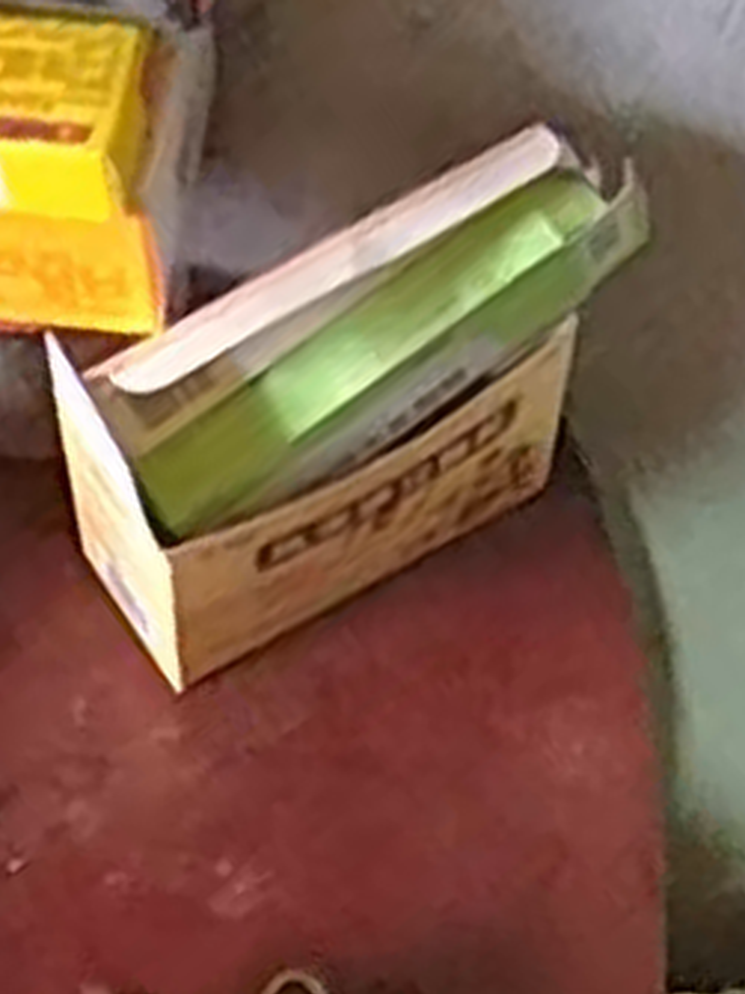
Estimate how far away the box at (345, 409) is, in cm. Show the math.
Endpoints: (70, 493), (648, 237)
True span: about 18.1 cm
Span in the image = sqrt((648 - 70)^2 + (493 - 237)^2) = 632 px
Focal length: about 1880 px
Distance = focal length * true span / span in the image = 1880 * 18.1 / 632 = 53.8 cm
